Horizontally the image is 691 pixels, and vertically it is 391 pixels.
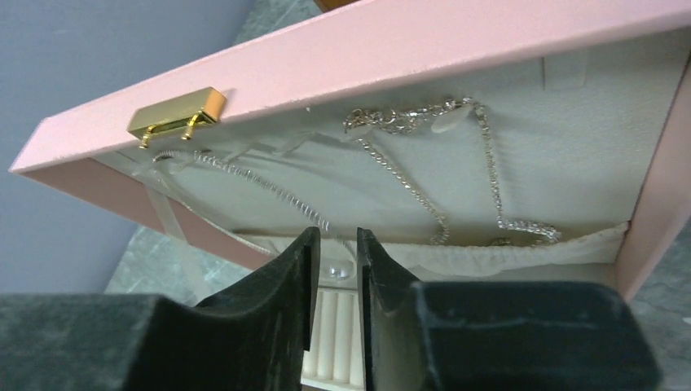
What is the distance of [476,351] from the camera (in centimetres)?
3.1

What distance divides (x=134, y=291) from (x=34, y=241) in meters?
0.133

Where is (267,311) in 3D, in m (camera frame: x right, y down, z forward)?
(-0.016, 0.023, 0.069)

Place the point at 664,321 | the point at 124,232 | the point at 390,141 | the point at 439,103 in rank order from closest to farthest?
the point at 439,103 < the point at 390,141 < the point at 664,321 < the point at 124,232

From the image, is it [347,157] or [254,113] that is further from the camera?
[347,157]

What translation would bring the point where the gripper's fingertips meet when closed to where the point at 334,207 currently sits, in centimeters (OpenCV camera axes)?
(-0.3, -1.2, 2.5)

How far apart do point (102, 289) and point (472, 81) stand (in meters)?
0.632

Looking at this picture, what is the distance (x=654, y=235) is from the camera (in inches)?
4.37

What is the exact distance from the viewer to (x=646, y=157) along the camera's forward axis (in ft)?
0.326

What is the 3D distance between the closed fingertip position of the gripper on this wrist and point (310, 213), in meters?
0.042

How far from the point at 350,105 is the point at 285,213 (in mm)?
106

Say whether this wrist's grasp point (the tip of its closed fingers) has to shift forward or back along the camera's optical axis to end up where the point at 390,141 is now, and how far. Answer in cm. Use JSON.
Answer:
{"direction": "back", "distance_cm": 3.5}

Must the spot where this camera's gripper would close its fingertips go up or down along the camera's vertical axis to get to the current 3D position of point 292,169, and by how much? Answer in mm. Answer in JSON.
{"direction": "up", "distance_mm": 29}

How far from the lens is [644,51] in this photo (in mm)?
70

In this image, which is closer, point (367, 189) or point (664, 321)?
point (367, 189)

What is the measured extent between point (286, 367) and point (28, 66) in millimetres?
485

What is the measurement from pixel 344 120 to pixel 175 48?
1.587ft

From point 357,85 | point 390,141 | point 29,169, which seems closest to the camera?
point 357,85

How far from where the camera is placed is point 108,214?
19.63 inches

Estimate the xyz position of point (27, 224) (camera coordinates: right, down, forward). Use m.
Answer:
(-0.402, 0.038, 0.433)

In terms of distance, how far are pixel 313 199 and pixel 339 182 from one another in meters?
0.027

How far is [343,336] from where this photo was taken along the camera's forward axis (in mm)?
245

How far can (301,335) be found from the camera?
0.357 ft

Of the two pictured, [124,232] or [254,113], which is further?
[124,232]

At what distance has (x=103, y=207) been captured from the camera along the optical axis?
176 millimetres

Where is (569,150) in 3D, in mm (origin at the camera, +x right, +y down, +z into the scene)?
(64, -13, 103)

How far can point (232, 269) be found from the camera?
0.409 meters
